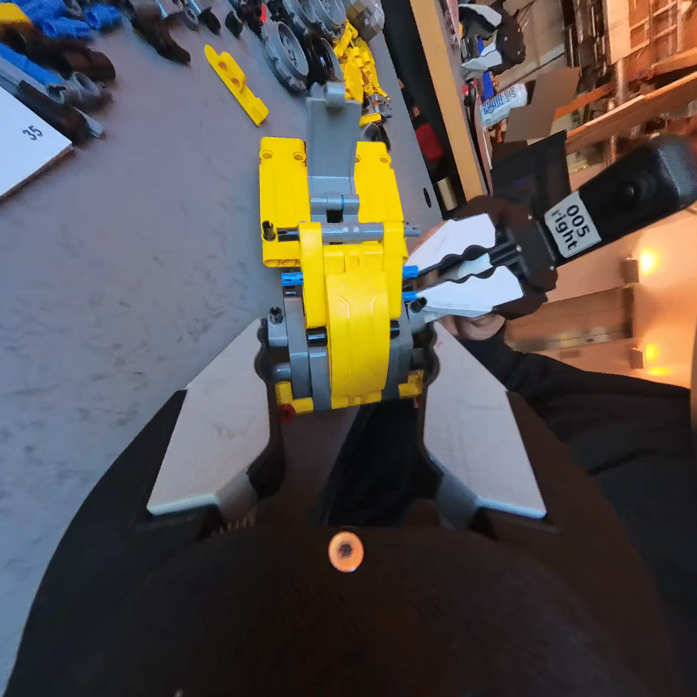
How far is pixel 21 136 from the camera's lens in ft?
0.282

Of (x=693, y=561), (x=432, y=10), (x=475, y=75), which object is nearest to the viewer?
(x=693, y=561)

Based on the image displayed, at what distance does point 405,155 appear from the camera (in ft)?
1.454

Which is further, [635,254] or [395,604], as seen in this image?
[635,254]

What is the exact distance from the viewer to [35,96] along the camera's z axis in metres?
0.089

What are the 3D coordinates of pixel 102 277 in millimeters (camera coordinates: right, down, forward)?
(-84, -24, 99)

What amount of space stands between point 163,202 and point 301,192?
6.0cm

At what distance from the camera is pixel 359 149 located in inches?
6.28

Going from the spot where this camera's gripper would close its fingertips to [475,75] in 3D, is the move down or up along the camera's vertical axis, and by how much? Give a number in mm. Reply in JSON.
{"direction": "up", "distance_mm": 596}

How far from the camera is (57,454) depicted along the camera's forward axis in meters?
0.082

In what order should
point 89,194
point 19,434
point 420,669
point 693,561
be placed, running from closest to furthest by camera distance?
point 420,669 < point 19,434 < point 89,194 < point 693,561

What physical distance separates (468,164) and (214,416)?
613mm

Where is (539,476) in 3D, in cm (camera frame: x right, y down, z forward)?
(4.3, 2.9, 6.6)

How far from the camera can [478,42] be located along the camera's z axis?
652 mm

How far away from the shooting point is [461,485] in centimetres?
6.4

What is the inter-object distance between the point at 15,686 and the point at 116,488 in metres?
0.029

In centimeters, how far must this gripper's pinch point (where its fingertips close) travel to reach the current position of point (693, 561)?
29.4

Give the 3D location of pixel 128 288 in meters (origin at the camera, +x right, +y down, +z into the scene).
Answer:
(-0.079, -0.022, 0.105)

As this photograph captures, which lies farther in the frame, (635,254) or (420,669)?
(635,254)

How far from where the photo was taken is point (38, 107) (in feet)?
0.294

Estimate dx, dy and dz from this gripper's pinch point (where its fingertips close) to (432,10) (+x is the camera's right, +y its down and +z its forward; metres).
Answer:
(0.123, -0.480, 0.277)

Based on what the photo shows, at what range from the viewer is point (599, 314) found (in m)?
4.970

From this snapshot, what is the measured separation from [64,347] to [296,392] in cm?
7.5

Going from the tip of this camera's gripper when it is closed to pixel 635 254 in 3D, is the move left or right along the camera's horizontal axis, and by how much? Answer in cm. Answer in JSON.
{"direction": "right", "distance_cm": 430.3}

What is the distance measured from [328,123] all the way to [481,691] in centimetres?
16.5

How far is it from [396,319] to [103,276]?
0.108 m

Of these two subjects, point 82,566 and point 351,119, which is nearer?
point 82,566
